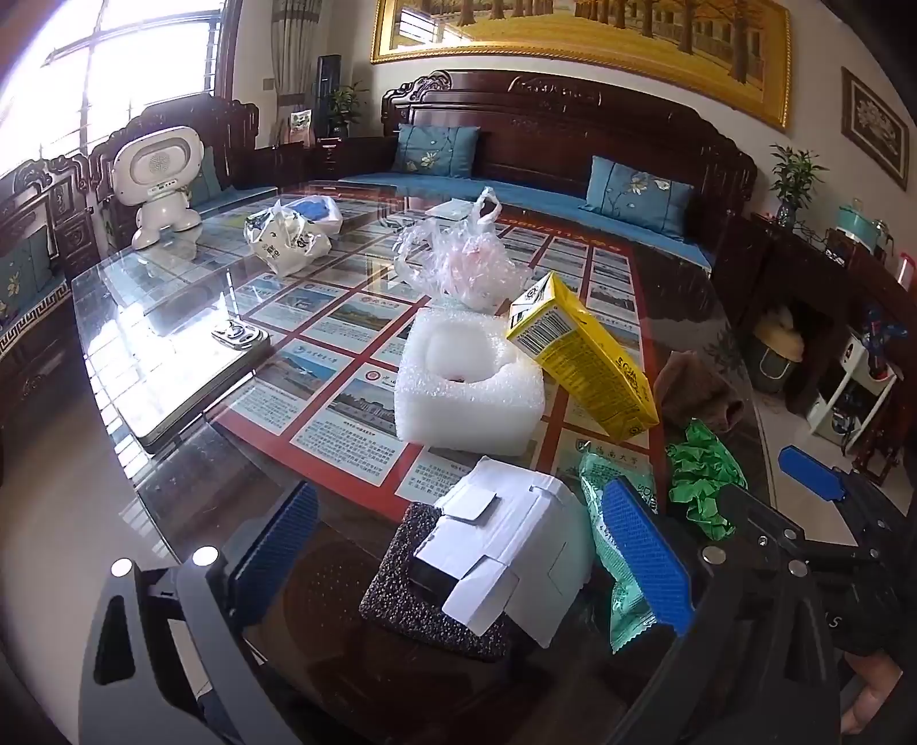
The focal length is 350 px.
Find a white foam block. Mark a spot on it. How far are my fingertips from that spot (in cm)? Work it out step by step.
Where the fingertips would meet: pixel (459, 474), depth ≈ 13.1 cm
White foam block: pixel (466, 391), depth ≈ 19.0 cm
Ahead = object depth − fingertip depth = 19.0 − 13.1 = 5.9 cm
Right of the fingertips ≈ 0.3 cm
Down from the fingertips ≈ -3.0 cm
Straight-line distance = √(ahead² + right² + down²) = √(5.9² + 0.3² + (-3.0)²) = 6.6 cm
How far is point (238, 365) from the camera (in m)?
0.257
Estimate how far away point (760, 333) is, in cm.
107.9
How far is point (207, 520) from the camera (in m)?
0.160
